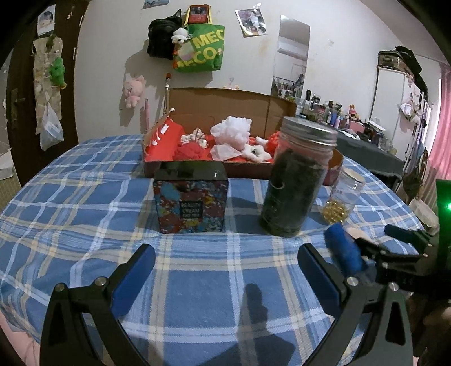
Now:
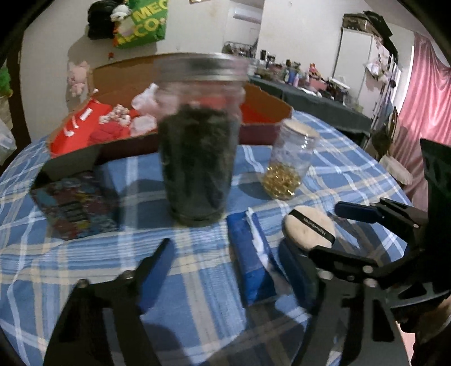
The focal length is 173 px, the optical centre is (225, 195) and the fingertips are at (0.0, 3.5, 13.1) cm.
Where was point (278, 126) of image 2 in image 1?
[338, 171]
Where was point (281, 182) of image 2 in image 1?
[337, 213]
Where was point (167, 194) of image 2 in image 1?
[263, 211]
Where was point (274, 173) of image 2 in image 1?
[332, 206]
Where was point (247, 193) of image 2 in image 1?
[313, 219]
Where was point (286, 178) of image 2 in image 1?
[340, 211]
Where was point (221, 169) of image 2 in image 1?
[312, 198]
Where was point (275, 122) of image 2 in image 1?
[333, 167]
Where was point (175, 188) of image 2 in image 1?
[280, 207]
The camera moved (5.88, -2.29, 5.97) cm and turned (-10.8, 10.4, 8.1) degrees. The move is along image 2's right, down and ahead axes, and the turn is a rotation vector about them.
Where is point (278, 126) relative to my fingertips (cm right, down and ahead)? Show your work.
Match in image 1: (338, 171)
Lens distortion: too large to triangulate
Estimated depth ≈ 23.6 cm
Right of the camera ≈ 7.9 cm
Down from the camera ≈ -10.3 cm
From the fingertips = (right, down, depth) - fingertips = (7.9, -10.3, 23.6) - (0.0, 3.5, 13.1) = (7.9, -13.8, 10.5) cm
Between the fingers? no
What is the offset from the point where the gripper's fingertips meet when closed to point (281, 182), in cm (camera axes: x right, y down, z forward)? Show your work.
Match in image 1: (337, 213)
Lens distortion: too large to triangulate
Estimated depth ≈ 17.2 cm
Right of the camera ≈ 5.8 cm
Down from the camera ≈ -1.4 cm
From the fingertips = (right, down, depth) - fingertips = (5.8, -1.4, 17.2) - (0.0, 3.5, 13.1) = (5.8, -4.9, 4.1) cm
Between the fingers? no
